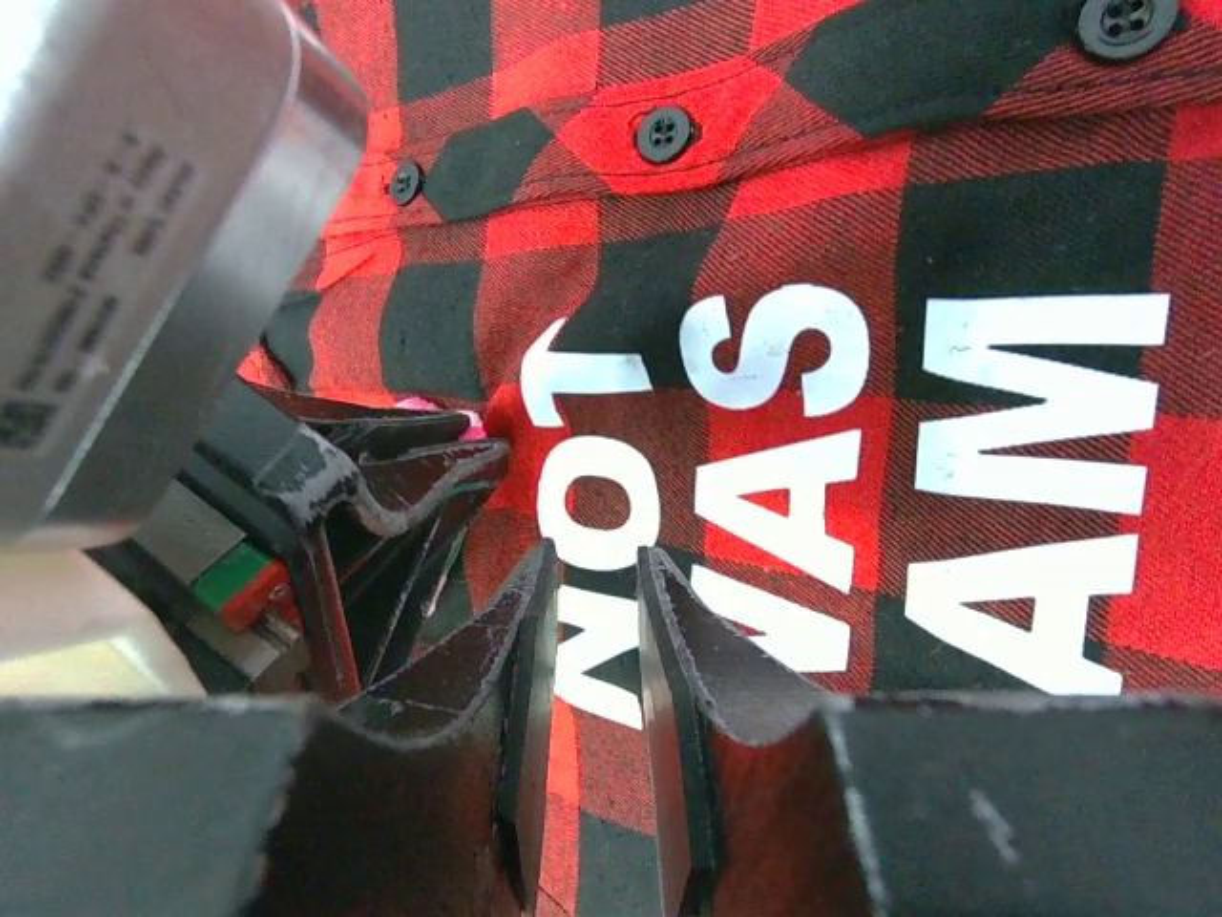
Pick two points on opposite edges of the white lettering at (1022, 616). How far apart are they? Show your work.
Real size ≈ 2.3 cm
Edges: (1020, 548), (1025, 678)
Size in pixels = √((1025 - 1020)² + (678 - 548)²) = 130 px
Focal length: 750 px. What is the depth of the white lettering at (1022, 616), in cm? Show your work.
Depth = focal length × real size / size in pixels = 750 × 2.3 / 130 = 13.3 cm
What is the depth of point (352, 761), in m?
0.042
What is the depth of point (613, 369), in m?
0.176
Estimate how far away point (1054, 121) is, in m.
0.117
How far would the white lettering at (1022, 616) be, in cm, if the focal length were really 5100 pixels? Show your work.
Depth = focal length × real size / size in pixels = 5100 × 2.3 / 130 = 90.2 cm
